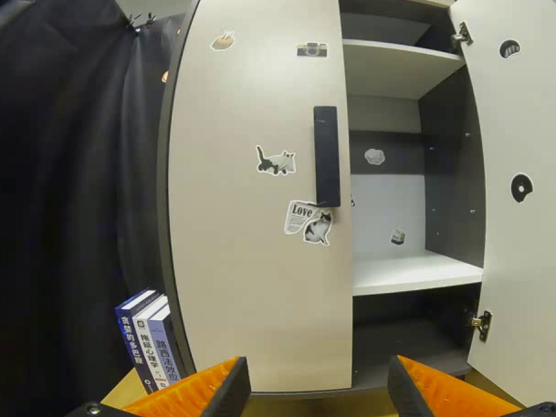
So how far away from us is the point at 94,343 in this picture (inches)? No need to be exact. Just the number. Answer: 23
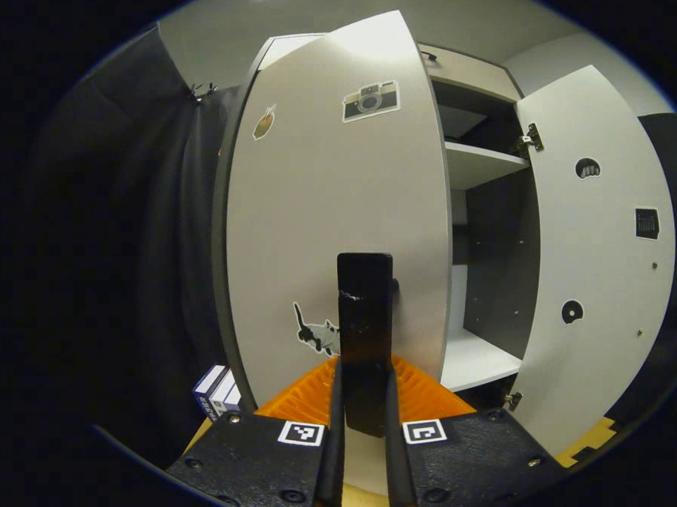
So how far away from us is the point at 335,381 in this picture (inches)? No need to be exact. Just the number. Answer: 4
